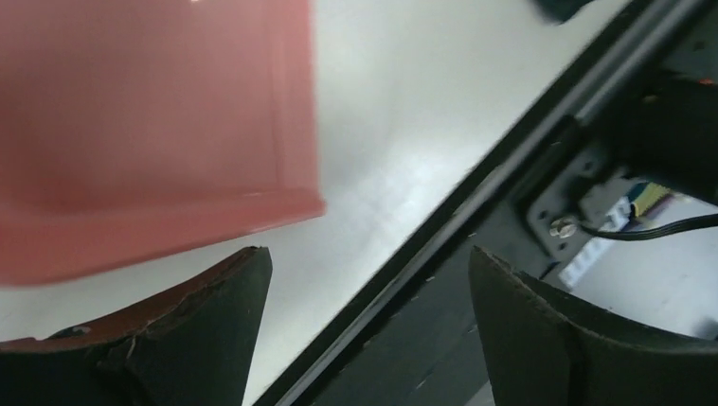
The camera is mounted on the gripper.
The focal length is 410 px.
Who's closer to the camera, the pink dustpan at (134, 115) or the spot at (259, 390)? pink dustpan at (134, 115)
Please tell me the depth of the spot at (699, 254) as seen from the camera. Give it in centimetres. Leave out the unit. 39.2
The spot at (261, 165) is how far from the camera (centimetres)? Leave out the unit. 16.5
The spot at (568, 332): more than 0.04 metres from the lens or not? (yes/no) yes
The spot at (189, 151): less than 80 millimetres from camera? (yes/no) no
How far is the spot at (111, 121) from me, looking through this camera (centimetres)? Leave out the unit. 13.6
